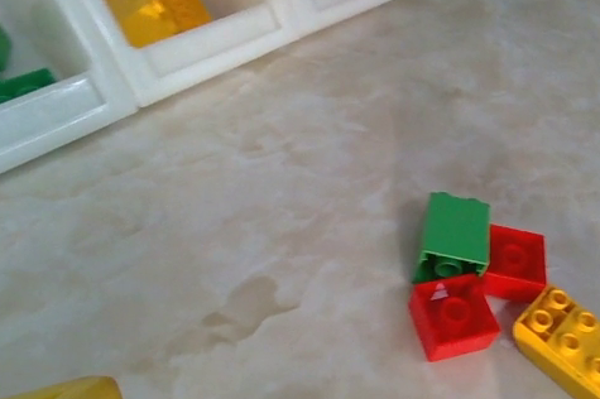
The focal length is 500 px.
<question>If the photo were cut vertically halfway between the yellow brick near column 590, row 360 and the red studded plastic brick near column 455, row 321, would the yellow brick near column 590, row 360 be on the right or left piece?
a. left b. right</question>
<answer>b</answer>
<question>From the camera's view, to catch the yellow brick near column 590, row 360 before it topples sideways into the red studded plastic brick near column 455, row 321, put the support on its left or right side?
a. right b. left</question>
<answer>b</answer>
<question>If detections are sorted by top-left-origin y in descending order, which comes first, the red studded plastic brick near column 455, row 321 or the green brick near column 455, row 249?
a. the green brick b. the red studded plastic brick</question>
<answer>b</answer>
